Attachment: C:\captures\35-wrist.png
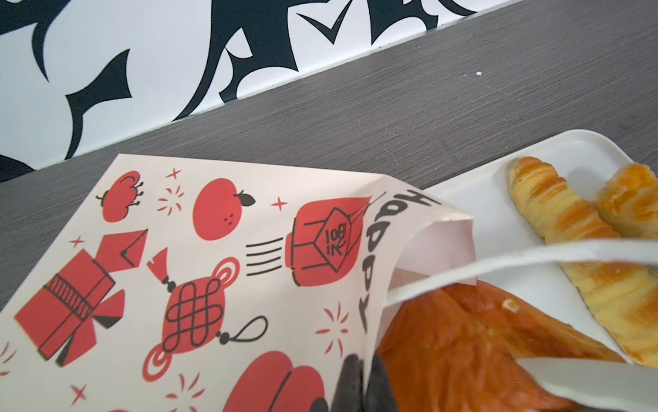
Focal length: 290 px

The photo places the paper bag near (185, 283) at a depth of 21.6 cm.
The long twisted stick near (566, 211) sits 23.8 cm from the camera.
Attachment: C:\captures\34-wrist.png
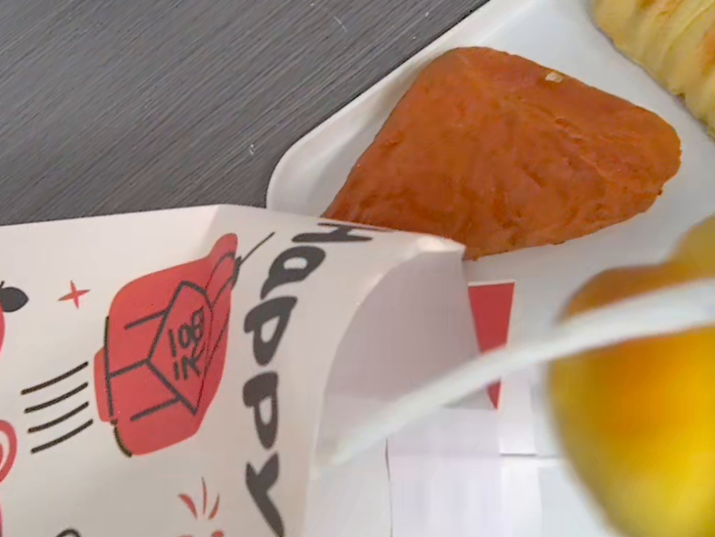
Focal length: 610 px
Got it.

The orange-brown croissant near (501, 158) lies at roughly 24.3 cm from the camera.
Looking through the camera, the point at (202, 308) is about 13.4 cm away.
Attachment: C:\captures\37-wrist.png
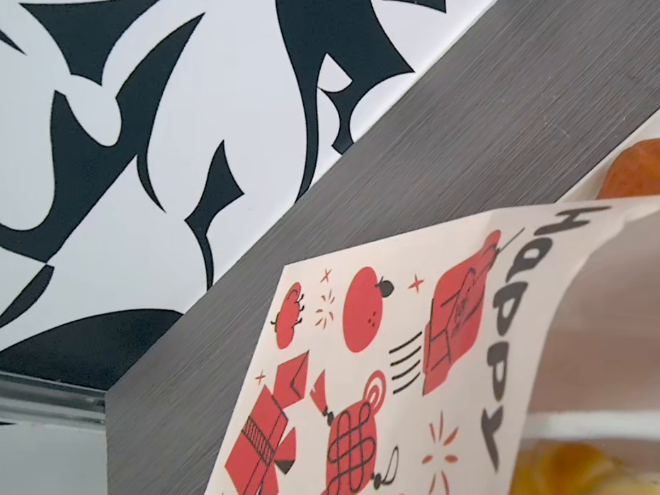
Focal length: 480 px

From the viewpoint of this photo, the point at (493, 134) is 38.9 cm away.
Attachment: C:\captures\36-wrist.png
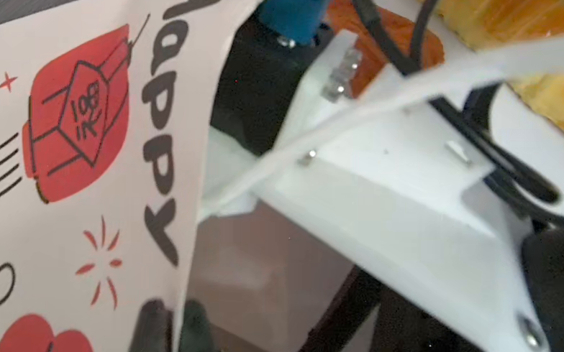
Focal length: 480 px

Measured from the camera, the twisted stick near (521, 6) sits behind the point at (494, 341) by 19.2 cm.
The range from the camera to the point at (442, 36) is 33.7 cm.
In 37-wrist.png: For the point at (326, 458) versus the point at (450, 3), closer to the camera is the point at (326, 458).
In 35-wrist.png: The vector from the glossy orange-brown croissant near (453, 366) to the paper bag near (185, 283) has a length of 18.1 cm.
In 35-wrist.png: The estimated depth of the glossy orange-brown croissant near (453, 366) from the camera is 12.1 cm.
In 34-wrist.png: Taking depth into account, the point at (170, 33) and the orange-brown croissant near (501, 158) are 21.6 cm apart.
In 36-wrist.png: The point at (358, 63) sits 12.4 cm from the camera.
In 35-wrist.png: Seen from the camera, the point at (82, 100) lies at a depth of 39.7 cm.
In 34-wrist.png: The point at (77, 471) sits 13.8 cm from the camera.
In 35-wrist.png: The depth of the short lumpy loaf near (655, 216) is 21.3 cm.
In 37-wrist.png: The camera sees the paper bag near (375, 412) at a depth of 16.5 cm.
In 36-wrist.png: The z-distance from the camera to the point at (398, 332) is 12.7 cm.
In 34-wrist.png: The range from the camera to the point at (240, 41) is 34.0 cm.
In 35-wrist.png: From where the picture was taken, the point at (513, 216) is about 27.4 cm away.
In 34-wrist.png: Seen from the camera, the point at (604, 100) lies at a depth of 27.1 cm.
